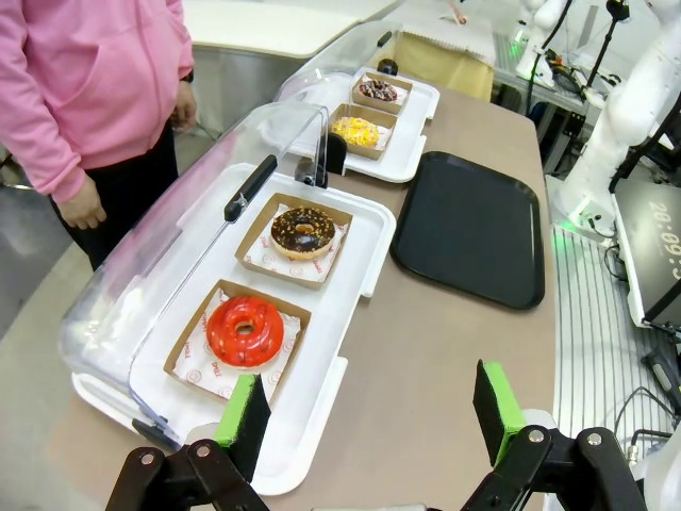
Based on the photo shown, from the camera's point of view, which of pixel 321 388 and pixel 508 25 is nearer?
pixel 321 388

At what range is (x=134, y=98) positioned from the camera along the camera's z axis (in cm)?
61.0

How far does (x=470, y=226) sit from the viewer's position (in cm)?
65.9

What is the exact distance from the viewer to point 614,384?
2.031 ft

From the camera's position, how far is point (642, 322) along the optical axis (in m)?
0.676

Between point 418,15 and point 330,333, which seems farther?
point 418,15

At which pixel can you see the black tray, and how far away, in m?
(470, 226), 0.659 m

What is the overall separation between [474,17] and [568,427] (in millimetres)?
2358

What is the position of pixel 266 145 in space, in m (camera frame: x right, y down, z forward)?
(-0.088, -0.137, 0.437)

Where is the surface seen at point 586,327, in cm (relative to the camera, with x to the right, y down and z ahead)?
(52.7, 14.1, 70.2)

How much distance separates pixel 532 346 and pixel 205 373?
0.452 metres

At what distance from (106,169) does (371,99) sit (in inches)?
24.33

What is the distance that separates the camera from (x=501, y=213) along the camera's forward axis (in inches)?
27.39

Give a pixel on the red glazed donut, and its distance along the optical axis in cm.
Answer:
(246, 331), 44.4 cm

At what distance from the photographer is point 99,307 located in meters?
0.285

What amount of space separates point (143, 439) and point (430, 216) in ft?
1.820

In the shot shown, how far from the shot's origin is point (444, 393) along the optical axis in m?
0.455

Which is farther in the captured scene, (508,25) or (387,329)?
(508,25)

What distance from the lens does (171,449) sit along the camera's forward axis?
33.6cm
